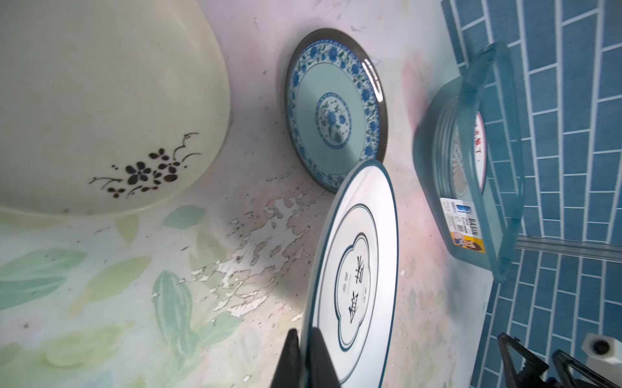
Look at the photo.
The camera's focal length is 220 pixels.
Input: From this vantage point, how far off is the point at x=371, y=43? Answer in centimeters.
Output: 27.2
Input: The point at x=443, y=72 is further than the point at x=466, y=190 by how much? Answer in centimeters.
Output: 9.0
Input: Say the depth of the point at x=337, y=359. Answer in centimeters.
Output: 14.4
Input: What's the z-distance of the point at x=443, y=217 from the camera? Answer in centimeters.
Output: 38.1
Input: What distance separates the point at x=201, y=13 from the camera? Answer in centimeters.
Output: 15.0
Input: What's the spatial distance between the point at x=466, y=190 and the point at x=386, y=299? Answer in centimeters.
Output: 21.3
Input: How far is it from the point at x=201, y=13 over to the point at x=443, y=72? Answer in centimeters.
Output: 42.3
